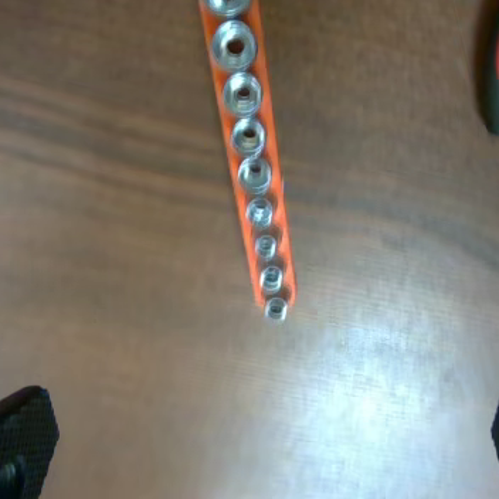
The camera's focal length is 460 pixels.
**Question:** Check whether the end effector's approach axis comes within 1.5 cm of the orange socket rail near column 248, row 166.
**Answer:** Nope.

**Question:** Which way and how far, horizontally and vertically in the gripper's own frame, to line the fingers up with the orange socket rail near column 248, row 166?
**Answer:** 0.007 m left, then 0.030 m up.

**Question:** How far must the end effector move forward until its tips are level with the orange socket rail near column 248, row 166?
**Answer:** 0.078 m.

